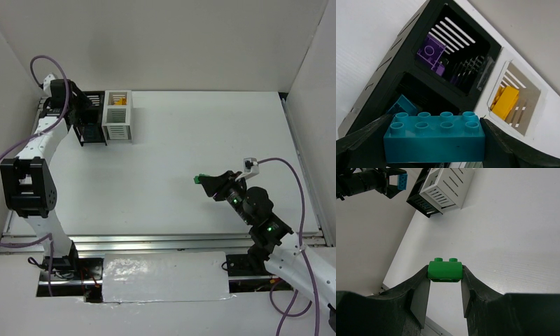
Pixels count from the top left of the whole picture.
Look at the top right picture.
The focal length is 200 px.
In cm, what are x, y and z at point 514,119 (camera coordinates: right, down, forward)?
(10.1, 5.4, 30.2)

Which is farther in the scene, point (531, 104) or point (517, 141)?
point (531, 104)

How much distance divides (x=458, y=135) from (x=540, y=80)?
44.4 cm

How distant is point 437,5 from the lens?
221 mm

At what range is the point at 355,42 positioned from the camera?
0.295m

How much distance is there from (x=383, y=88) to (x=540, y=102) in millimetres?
223

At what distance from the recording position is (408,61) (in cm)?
19.7

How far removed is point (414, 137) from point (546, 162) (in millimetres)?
77

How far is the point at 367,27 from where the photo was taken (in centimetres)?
30.6

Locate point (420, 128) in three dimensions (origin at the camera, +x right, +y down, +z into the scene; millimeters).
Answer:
(-17, 28, 123)

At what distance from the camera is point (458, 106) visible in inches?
8.69

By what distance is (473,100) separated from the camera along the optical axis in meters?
0.232

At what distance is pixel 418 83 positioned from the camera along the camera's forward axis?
0.689 feet

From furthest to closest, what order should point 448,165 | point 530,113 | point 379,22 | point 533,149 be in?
point 379,22
point 530,113
point 448,165
point 533,149

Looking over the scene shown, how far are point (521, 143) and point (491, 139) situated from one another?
0.017 metres

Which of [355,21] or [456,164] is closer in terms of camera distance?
[456,164]

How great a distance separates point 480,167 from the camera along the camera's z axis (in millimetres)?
299

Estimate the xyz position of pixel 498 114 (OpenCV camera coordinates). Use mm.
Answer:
(73, 45, 292)

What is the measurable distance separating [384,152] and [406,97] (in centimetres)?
15.7

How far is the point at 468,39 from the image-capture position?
10.47 inches

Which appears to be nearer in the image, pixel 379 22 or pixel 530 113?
pixel 530 113

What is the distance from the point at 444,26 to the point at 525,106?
0.166 meters

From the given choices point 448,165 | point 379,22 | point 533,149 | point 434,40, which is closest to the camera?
point 533,149
